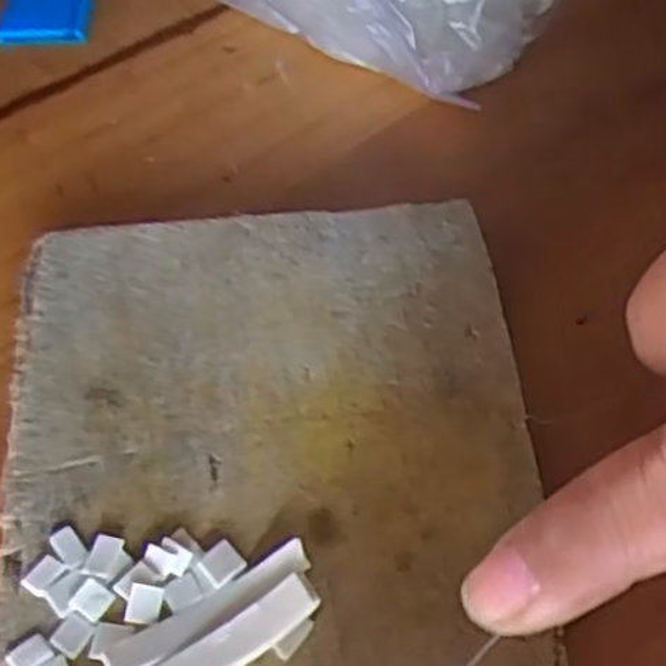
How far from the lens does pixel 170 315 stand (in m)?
0.206

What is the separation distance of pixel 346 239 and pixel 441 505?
0.069 m

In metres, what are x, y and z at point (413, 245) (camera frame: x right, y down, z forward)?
(0.019, -0.020, 0.216)

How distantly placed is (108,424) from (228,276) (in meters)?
0.043

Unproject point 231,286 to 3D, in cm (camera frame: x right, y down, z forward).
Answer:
(-2.3, -1.0, 21.0)

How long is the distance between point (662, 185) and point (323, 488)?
12.9cm

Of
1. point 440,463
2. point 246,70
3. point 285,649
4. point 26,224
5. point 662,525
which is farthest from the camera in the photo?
point 246,70

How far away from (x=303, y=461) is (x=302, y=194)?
9.1cm

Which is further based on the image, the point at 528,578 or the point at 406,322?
the point at 406,322

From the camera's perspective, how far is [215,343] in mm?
201

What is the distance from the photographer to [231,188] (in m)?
0.250

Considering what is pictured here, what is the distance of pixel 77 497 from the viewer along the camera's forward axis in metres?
0.182

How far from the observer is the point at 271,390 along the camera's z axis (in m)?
0.195

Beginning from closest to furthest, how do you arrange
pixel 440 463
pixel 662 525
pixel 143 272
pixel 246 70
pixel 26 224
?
1. pixel 662 525
2. pixel 440 463
3. pixel 143 272
4. pixel 26 224
5. pixel 246 70

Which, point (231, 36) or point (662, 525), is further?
point (231, 36)

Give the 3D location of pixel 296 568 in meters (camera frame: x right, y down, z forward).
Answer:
(-0.006, 0.042, 0.170)

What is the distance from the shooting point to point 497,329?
20.2cm

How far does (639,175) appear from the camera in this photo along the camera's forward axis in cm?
24.9

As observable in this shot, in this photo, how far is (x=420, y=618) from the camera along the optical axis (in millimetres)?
168

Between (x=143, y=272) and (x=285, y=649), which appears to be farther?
(x=143, y=272)

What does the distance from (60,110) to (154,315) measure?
3.68 inches

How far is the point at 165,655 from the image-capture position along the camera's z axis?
0.533 ft

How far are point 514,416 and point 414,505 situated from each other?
28mm
